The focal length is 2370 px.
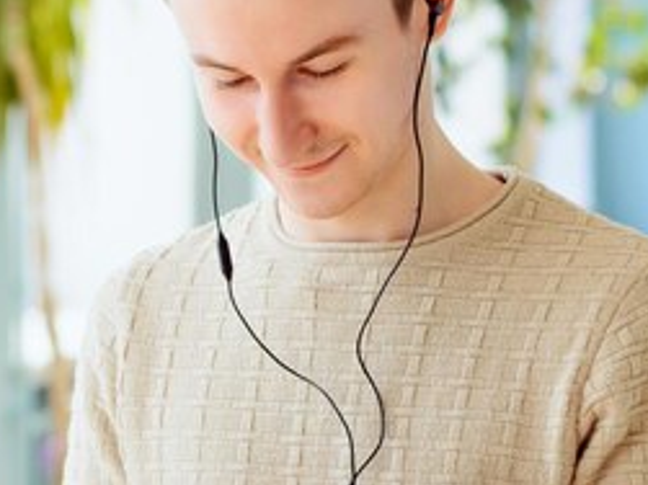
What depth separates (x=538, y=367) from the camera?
1.73 metres

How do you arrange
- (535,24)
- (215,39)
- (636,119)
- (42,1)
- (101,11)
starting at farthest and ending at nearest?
1. (636,119)
2. (535,24)
3. (101,11)
4. (42,1)
5. (215,39)

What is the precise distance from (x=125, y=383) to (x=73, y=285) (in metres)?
5.70

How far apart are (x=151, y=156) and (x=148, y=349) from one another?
5938 millimetres

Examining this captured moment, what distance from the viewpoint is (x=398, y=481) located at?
1.73 metres

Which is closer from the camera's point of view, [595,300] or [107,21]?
[595,300]

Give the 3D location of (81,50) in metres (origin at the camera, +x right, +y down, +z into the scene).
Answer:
(-0.64, -0.50, 6.19)

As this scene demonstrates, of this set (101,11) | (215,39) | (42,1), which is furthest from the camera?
(101,11)

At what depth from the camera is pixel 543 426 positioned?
171 centimetres

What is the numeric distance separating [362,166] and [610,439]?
0.86 feet

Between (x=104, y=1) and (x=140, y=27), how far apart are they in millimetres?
151

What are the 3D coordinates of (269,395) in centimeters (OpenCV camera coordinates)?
(-4, 12, 178)

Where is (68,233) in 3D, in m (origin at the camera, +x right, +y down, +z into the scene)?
(-0.77, -0.03, 7.16)

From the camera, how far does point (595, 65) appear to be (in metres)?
9.81

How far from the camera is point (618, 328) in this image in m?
1.70

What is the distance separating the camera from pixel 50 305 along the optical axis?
6267mm

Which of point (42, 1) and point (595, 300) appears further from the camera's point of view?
point (42, 1)

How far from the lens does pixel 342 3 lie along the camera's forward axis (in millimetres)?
1634

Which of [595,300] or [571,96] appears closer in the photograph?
[595,300]

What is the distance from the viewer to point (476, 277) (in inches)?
70.1

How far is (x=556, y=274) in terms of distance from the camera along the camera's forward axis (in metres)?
1.76

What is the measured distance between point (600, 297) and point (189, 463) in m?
0.33

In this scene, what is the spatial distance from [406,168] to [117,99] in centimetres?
604
